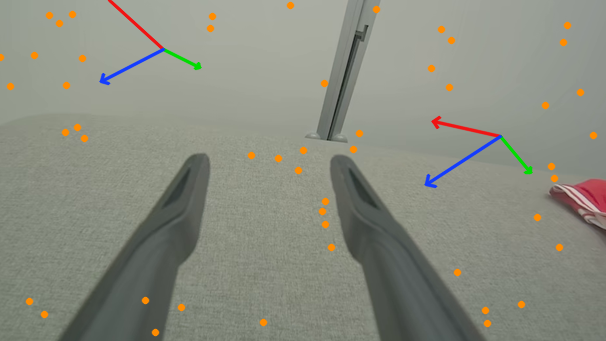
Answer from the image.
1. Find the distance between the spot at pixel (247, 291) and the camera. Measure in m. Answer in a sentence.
Its depth is about 0.231 metres.
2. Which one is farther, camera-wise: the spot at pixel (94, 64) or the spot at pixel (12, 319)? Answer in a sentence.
It would be the spot at pixel (94, 64).
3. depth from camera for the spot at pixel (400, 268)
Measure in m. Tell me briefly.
Somewhere near 0.071 metres.
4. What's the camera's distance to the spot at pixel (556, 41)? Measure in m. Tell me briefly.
Maybe 0.724 metres.
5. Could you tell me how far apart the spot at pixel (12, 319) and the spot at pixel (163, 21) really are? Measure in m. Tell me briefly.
About 0.630 metres apart.
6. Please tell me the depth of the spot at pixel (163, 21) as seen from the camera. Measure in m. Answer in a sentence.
It's roughly 0.644 metres from the lens.
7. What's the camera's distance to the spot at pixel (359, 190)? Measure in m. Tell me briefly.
0.090 metres, roughly.
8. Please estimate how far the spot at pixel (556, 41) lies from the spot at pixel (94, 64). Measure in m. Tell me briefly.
About 1.053 metres, straight-line.
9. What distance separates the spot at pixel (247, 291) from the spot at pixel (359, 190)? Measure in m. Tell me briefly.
approx 0.171 metres
